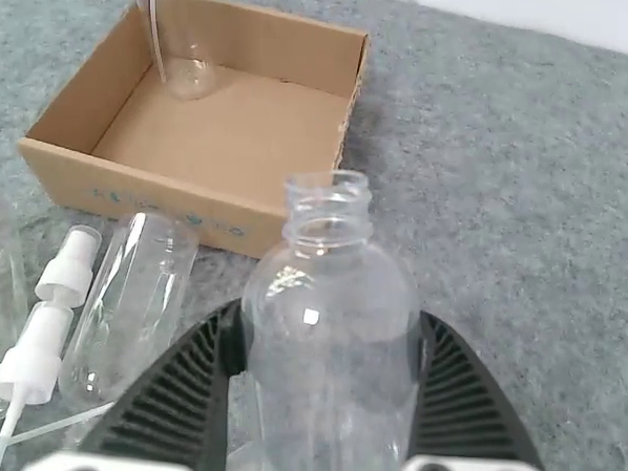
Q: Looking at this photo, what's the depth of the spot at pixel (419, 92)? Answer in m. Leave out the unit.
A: 0.376
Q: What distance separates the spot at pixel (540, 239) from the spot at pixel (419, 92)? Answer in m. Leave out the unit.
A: 0.149
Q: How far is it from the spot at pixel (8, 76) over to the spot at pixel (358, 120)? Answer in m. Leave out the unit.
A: 0.263
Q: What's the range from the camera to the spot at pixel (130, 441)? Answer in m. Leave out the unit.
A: 0.083
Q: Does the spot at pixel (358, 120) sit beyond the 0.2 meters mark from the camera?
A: yes
